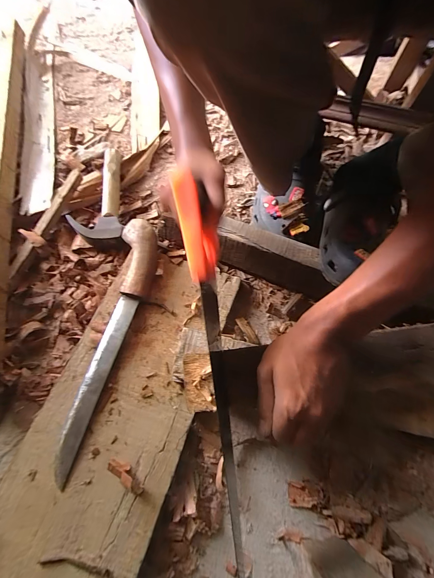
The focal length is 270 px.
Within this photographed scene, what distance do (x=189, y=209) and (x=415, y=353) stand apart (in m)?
0.301

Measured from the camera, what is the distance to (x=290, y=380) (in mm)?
257

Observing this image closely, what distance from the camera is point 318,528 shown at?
0.334 meters

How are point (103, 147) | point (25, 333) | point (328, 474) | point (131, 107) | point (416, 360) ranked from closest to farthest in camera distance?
point (416, 360) < point (328, 474) < point (25, 333) < point (103, 147) < point (131, 107)

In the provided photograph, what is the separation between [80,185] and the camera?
517 mm

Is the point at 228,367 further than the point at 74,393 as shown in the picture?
No

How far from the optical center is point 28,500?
310 millimetres

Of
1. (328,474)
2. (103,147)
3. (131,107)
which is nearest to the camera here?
(328,474)

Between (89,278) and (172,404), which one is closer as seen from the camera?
(172,404)

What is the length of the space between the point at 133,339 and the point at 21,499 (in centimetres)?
21.4

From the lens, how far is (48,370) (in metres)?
0.404

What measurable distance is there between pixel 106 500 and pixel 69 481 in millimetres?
49

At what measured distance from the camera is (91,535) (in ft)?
0.989

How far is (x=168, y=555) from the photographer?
0.316 m

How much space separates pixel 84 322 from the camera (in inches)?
16.65

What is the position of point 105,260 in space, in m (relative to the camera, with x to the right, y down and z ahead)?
(-0.192, -0.049, 0.465)

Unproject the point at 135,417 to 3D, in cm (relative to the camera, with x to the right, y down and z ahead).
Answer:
(-10.6, 16.7, 35.0)

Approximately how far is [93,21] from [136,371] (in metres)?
1.201

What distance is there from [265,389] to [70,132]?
26.66 inches

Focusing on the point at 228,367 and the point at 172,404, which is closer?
the point at 228,367

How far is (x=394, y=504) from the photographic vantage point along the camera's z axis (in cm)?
33.8

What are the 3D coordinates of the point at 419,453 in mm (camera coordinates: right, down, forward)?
(270, 220, 359)

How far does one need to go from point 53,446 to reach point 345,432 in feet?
1.236
